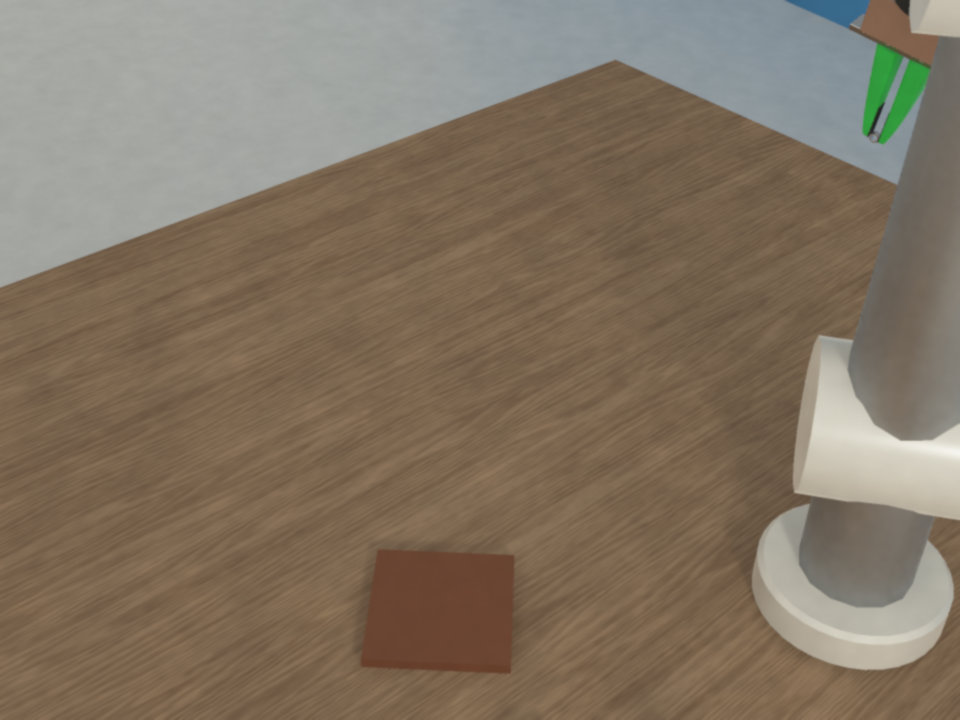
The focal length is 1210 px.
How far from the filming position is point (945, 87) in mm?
599

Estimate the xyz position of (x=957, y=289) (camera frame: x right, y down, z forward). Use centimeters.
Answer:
(26.0, -3.8, 66.0)

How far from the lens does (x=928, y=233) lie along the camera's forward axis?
25.53 inches

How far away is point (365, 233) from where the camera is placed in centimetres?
130.7

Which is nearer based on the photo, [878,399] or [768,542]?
[878,399]

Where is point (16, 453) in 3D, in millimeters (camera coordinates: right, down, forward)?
(-390, 79, 1020)

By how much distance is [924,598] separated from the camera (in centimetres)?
85.9

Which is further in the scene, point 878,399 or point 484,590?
point 484,590

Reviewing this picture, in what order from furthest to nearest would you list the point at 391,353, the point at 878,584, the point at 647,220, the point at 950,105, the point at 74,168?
1. the point at 74,168
2. the point at 647,220
3. the point at 391,353
4. the point at 878,584
5. the point at 950,105

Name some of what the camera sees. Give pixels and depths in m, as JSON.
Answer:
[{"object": "tile", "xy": [440, 612], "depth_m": 0.878}]

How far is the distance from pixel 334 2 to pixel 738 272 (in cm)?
299.8

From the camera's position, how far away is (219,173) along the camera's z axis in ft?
9.965

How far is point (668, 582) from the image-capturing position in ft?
3.002

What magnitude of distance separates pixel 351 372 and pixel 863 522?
493 millimetres

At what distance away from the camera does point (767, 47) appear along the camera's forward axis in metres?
3.708

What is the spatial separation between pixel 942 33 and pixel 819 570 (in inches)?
16.43

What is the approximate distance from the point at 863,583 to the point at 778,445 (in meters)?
0.219

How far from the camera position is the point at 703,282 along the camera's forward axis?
1.240 m
